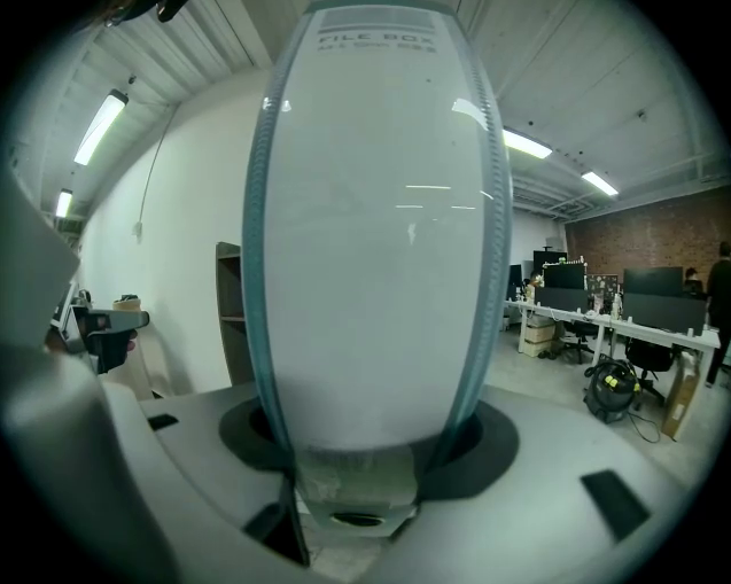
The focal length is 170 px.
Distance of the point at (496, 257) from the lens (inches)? 2.0 in
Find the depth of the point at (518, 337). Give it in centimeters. 251.2 cm
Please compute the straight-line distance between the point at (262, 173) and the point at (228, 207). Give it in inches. 33.2 in
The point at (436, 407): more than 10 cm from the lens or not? no
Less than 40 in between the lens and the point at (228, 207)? yes
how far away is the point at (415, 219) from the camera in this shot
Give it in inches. 2.0 in
